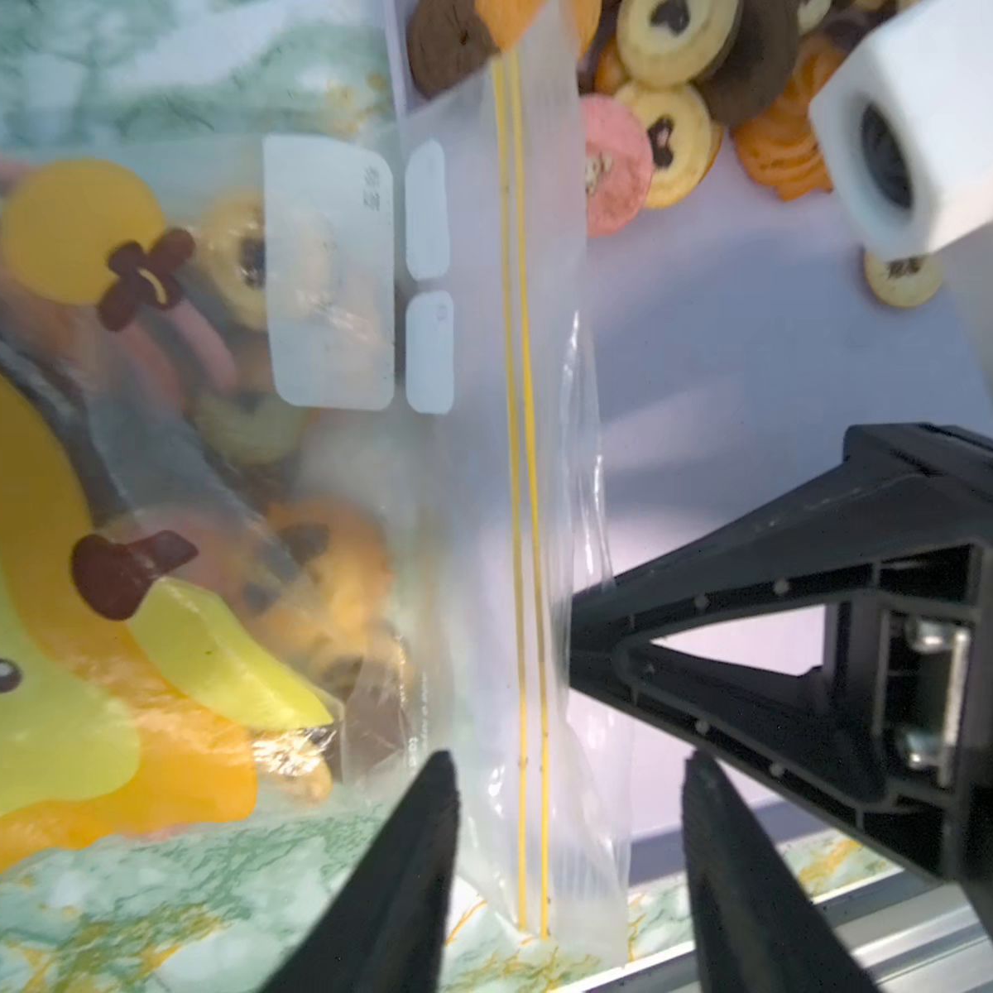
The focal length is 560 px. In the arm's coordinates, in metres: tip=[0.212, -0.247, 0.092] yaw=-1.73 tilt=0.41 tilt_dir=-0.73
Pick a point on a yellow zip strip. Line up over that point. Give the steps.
Yellow zip strip: at (524, 815)
Spot straight below the gripper: (498, 604)
Gap right in the image ≈ 0.000 m
Gap up in the image ≈ -0.029 m
Image right, in the arm's axes = (cos(yaw), sin(yaw)) = (cos(-1.73), sin(-1.73)) = (-0.159, -0.987)
Image up, in the arm's axes = (-sin(yaw), cos(yaw)) = (0.987, -0.159)
Move = gap right × image right + gap up × image up = 0.000 × (-0.159, -0.987) + (-0.029) × (0.987, -0.159) = (-0.029, 0.005) m
Target = tip + move = (0.212, -0.247) + (-0.029, 0.005) = (0.183, -0.242) m
Length of the move = √((-0.029)² + 0.005²) = 0.029 m
Already lined up (within 0.02 m)? 0.029 ≥ 0.02, so no
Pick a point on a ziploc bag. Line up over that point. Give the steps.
Ziploc bag: at (131, 605)
Spot straight below the gripper: (498, 604)
Gap right in the image ≈ -0.084 m
Gap up in the image ≈ 0.019 m
Image right, in the arm's axes = (cos(yaw), sin(yaw)) = (cos(-1.73), sin(-1.73)) = (-0.159, -0.987)
Image up, in the arm's axes = (-sin(yaw), cos(yaw)) = (0.987, -0.159)
Move = gap right × image right + gap up × image up = -0.084 × (-0.159, -0.987) + 0.019 × (0.987, -0.159) = (0.032, 0.080) m
Target = tip + move = (0.212, -0.247) + (0.032, 0.080) = (0.244, -0.167) m
Length of the move = √(0.032² + 0.080²) = 0.086 m
Already lined up (within 0.02 m)? 0.086 ≥ 0.02, so no
